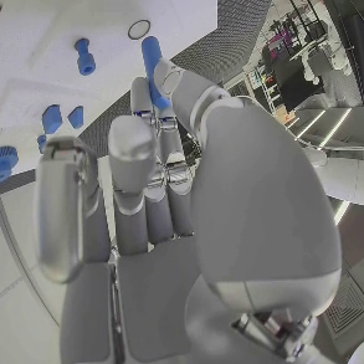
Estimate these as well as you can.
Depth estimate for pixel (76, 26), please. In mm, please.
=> The depth is 84mm.
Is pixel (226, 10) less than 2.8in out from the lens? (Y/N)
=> N
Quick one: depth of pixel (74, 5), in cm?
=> Its depth is about 6.8cm.
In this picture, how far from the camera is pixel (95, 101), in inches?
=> 8.0in, roughly.
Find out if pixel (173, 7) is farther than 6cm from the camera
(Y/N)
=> Y
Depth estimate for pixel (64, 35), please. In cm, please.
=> Somewhere near 8.4cm.
